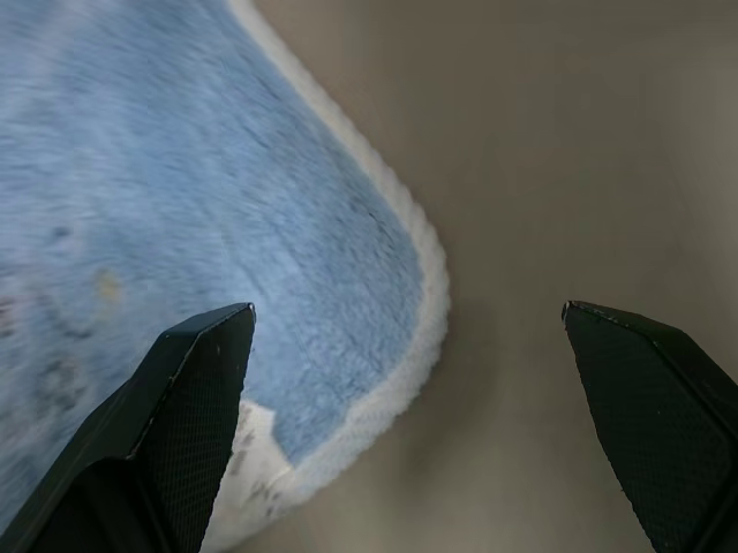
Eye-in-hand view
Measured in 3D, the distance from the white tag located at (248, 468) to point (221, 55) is 5 in.
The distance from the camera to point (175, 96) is 6 in.
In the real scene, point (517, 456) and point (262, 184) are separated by 4 in, point to point.
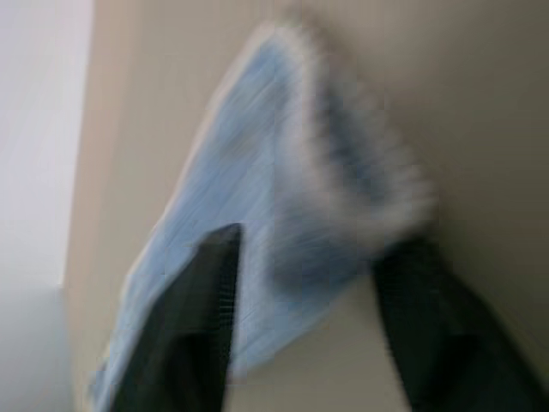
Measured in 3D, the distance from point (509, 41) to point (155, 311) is 4 in.
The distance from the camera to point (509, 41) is 3 in.
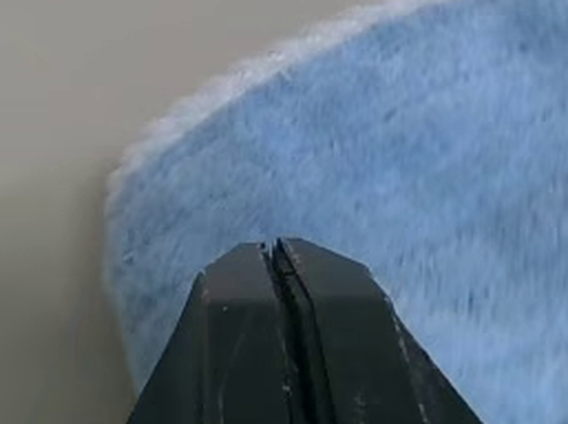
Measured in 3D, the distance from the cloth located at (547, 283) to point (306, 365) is 3 in.
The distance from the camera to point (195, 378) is 3 in.
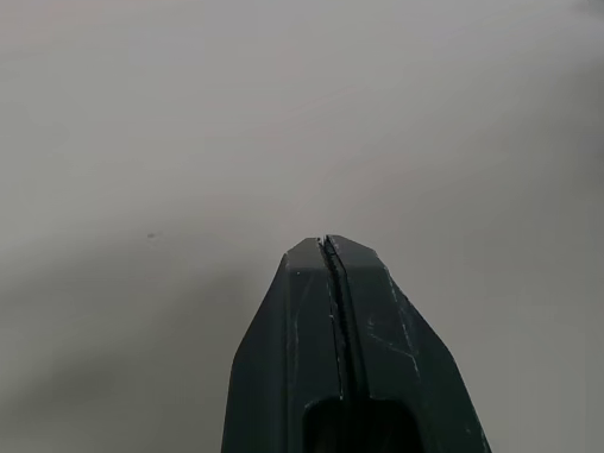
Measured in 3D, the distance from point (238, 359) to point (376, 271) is 1 in.
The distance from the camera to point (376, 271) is 3 in.
